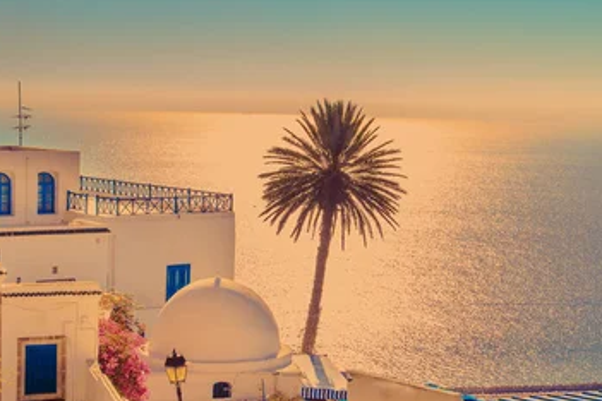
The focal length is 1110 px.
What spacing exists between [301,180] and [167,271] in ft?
22.3

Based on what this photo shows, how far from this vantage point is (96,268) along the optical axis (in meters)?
31.0

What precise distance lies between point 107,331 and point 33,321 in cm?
334

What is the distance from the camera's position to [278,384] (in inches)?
971

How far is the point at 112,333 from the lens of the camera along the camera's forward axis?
24.5 m

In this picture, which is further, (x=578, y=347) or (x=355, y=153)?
(x=578, y=347)

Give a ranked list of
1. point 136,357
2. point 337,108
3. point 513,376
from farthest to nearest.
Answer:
point 513,376
point 337,108
point 136,357

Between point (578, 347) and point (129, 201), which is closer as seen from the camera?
point (129, 201)

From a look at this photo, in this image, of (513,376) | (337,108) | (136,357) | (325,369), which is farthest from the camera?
(513,376)

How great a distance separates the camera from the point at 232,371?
80.1 feet

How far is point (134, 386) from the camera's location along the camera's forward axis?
77.5 feet

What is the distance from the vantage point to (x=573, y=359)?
72074mm

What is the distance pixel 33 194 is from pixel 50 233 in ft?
16.6

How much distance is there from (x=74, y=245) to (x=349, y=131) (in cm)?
1210

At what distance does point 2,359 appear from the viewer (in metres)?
21.0

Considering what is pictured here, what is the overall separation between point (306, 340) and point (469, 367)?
2899 centimetres

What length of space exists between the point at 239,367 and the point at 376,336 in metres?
54.7

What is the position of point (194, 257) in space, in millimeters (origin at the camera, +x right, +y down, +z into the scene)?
(-3391, 1835, 35663)

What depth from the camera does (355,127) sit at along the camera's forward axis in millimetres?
38926

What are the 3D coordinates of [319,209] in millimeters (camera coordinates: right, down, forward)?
(679, 339, 39906)

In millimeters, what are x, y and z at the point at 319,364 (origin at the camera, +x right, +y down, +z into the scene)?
(560, 4848, 32937)

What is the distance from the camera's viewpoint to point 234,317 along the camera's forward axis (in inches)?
984
